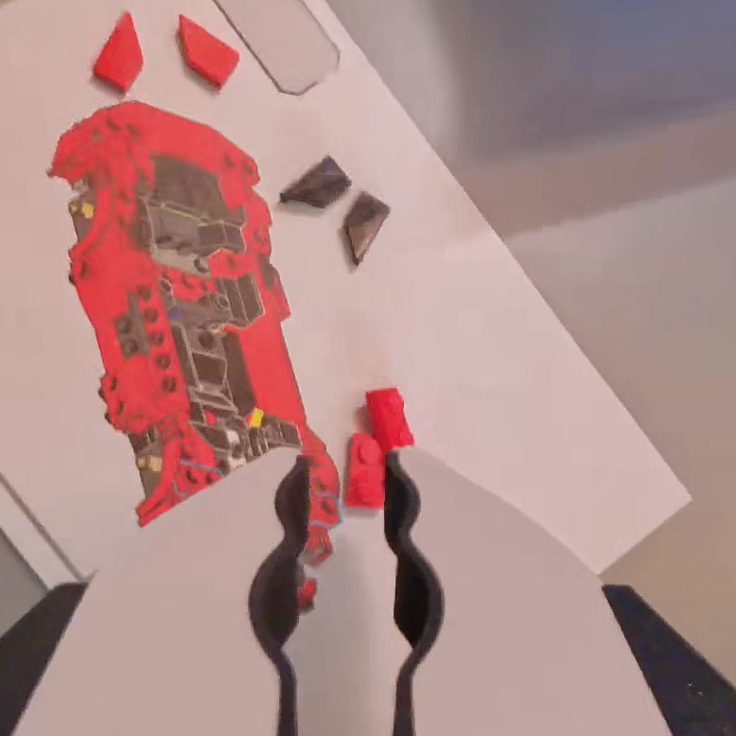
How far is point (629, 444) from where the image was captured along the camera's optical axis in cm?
17.9

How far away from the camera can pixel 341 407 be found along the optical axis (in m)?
0.17

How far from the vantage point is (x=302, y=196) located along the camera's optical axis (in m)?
0.18

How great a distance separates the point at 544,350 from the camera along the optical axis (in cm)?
18.1

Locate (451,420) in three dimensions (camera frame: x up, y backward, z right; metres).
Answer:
(-0.013, -0.174, 0.019)

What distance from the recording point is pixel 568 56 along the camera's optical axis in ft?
0.65

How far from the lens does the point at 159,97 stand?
0.18 m

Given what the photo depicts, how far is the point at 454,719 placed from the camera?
71 mm

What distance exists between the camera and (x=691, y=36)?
20.6cm

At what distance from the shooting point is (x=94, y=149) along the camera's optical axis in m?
0.17
